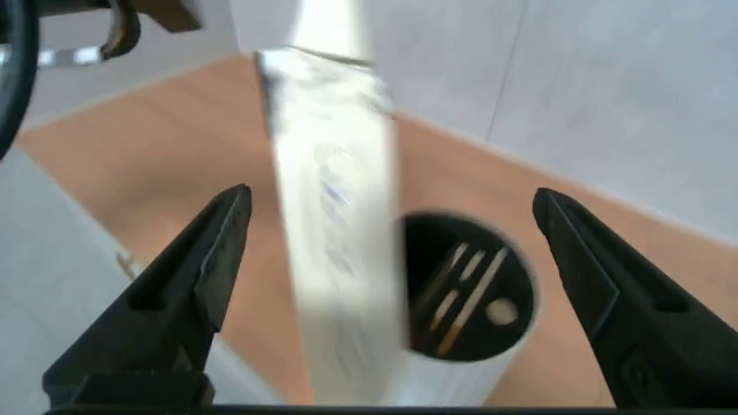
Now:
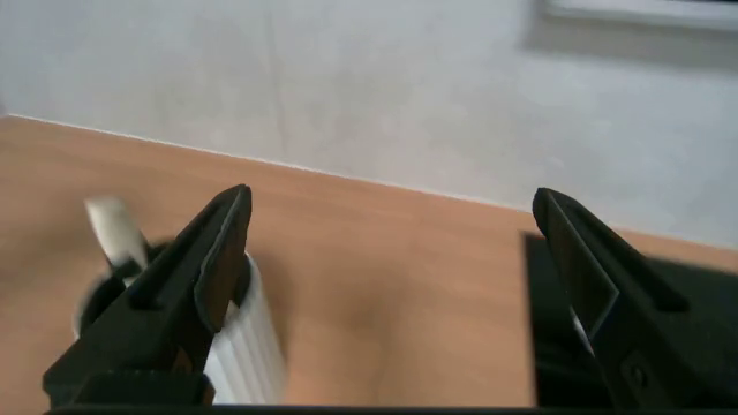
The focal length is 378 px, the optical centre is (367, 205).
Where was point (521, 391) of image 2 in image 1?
out of view
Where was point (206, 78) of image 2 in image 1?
[435, 40]
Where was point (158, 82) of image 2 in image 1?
[382, 37]
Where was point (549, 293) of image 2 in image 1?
out of view
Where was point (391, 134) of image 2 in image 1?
[642, 137]
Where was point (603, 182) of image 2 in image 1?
out of view
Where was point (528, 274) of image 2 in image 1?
out of view
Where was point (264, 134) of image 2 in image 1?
[477, 109]
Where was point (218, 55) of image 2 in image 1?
[457, 17]
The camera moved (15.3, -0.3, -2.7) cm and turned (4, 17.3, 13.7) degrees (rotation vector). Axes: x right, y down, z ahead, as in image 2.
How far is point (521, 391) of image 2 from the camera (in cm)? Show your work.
In image 1: out of view, so can't triangulate
Depth ≈ 43.6 cm
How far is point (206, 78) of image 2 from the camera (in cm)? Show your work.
In image 1: (435, 40)
Lens distortion: small
Corrected for the turn = (435, 40) rotated by (-4, -17.3, -13.7) degrees = (283, 72)
Disparity in x = 283 - 206 = 77 px
Pixels from centre = 283 - 367 = -84 px
Depth = (focal length * move right - pixels from centre * move ahead) / disparity = (378 * 15.3 - (-84) * (-2.7)) / 77 = (5783.4 - 226.8) / 77 = 5556.6 / 77 = 72.2 cm
